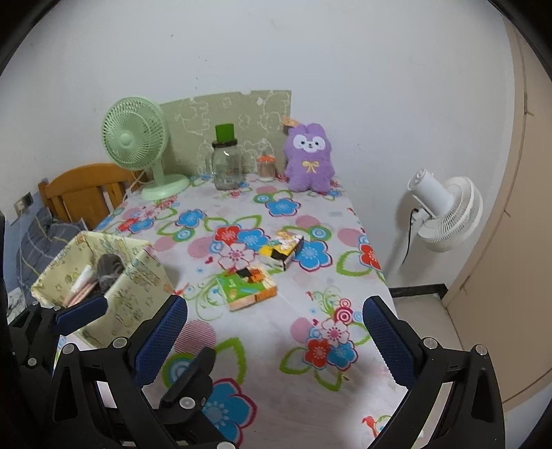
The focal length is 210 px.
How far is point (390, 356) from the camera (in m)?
0.07
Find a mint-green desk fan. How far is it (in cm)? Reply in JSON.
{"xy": [135, 133], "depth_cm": 40.4}
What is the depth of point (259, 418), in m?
0.16
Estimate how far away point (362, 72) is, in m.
0.47
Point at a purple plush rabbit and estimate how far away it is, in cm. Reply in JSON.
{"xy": [307, 147], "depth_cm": 54.5}
